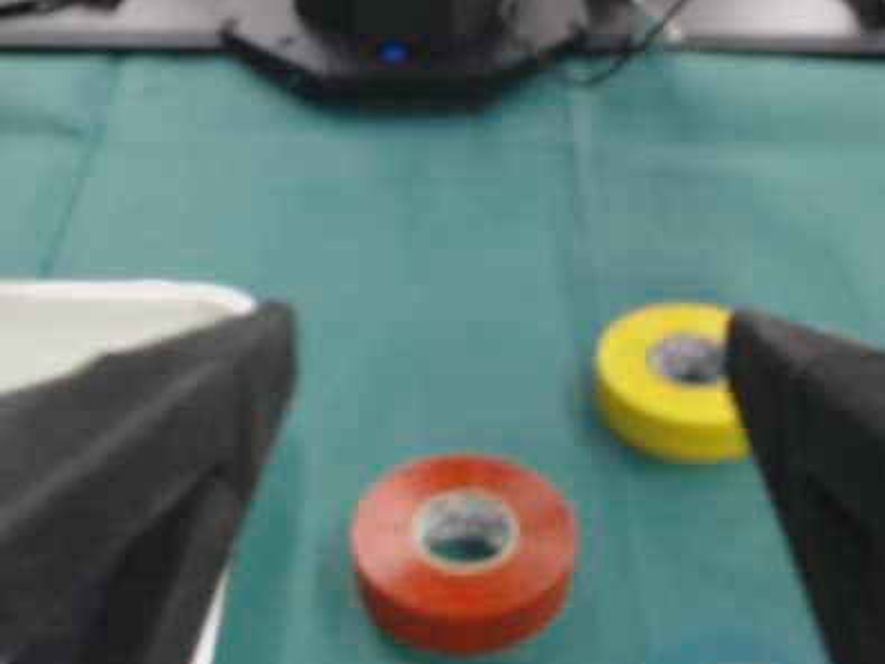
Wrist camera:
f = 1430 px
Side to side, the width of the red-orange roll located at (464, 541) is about 7.1cm.
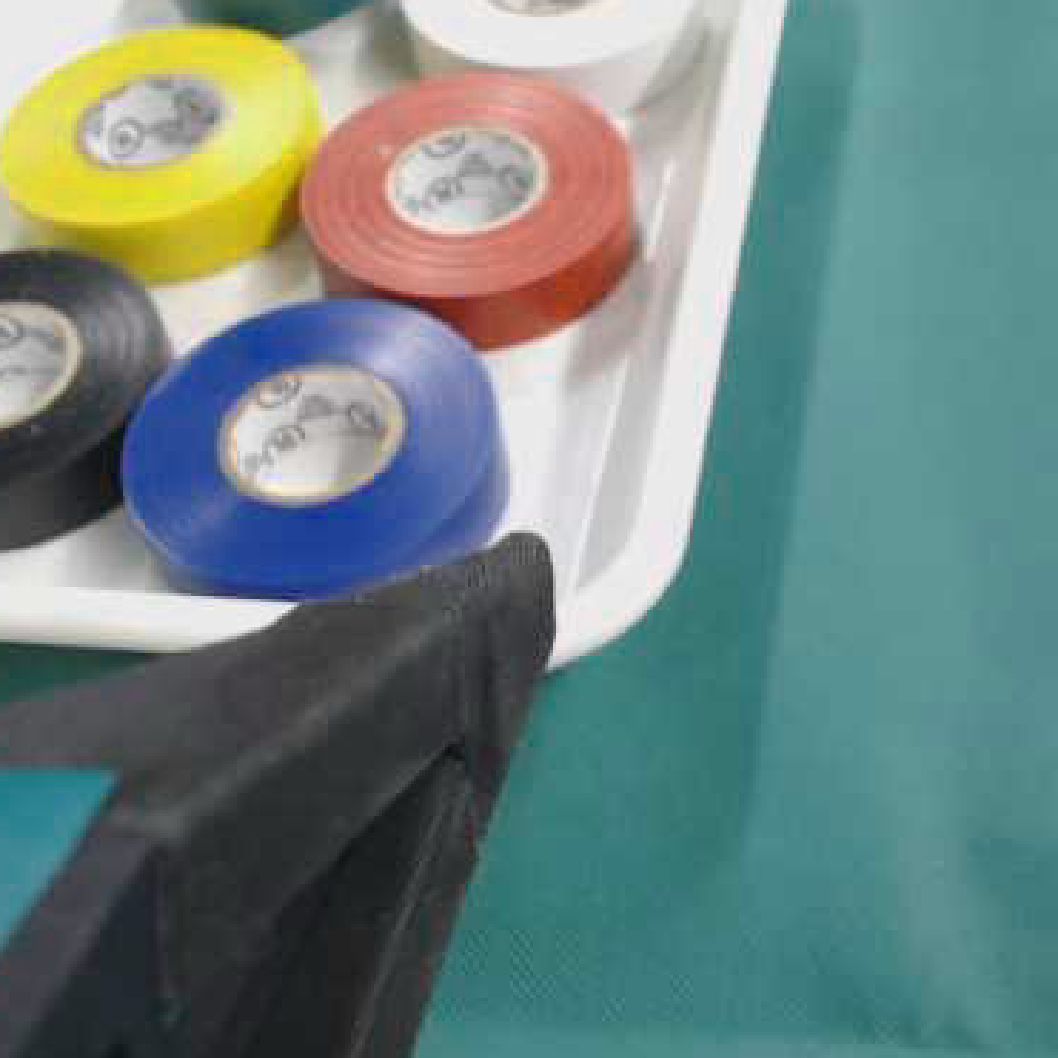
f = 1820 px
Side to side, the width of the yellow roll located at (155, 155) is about 7.1cm.
